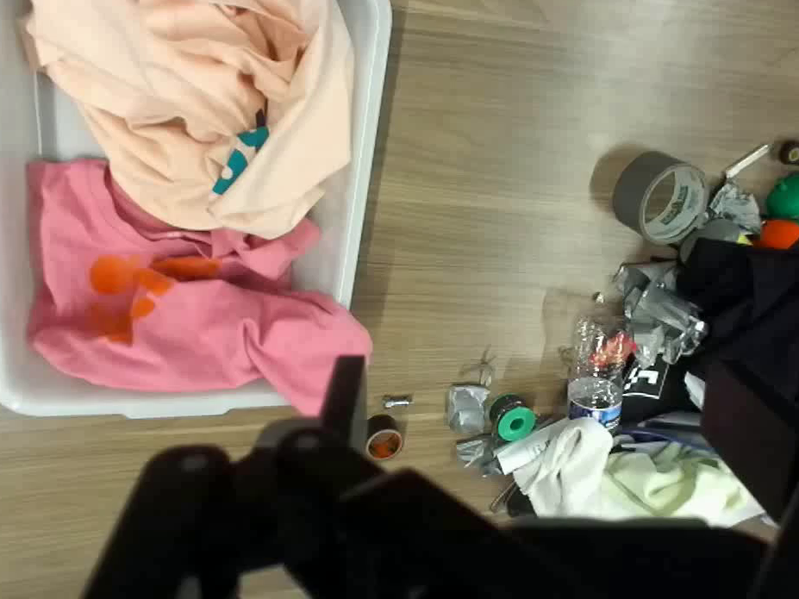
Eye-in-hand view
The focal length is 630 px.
Q1. Thinking about the small tape roll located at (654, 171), would the peach cloth located at (176, 54) need to go farther away from the camera or closer to the camera to end up in the same spot?
A1. farther

Q2. quick one: does the peach cloth located at (176, 54) move right or left to get to the white plastic box located at (19, 121)?
A2. left

Q3. Using the white plastic box located at (19, 121) as the anchor, say whether the pink cloth located at (168, 315) is right or left of it in the image.
A3. right

Q4. In relation to the pink cloth located at (168, 315), is the small tape roll right or left in the image?
A4. right

Q5. To reach the small tape roll in this image, which way should the pink cloth located at (168, 315) go vertically?
A5. up

Q6. Is the small tape roll less than 60 millimeters wide?
A6. no

Q7. Which way, up or down in the image, would the pink cloth located at (168, 315) have to slide to end up at the peach cloth located at (176, 54)?
A7. up

